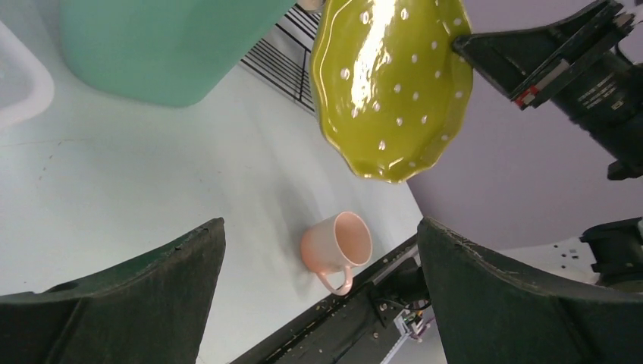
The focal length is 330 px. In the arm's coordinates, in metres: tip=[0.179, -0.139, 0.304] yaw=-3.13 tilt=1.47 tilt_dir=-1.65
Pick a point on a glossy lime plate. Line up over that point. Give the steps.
Glossy lime plate: pixel (391, 77)
Where the gripper would land: (127, 315)
Offset right in the picture ≈ 0.091 m
Offset up in the picture ≈ 0.177 m
Picture right, in the arm's axes = (cos(yaw), sin(yaw)) = (cos(-3.13), sin(-3.13)) = (-1.000, -0.012)
Picture up, in the arm's axes = (-sin(yaw), cos(yaw)) = (0.012, -1.000)
Move = offset right × picture right + offset up × picture up = 0.091 × (-1.000, -0.012) + 0.177 × (0.012, -1.000) = (-0.089, -0.178) m
Goal = tip + move = (0.179, -0.139) + (-0.089, -0.178) = (0.090, -0.317) m
Length of the move = √((-0.089)² + (-0.178)²) = 0.199 m
Lined up already (within 0.02 m)? 0.199 ≥ 0.02, so no
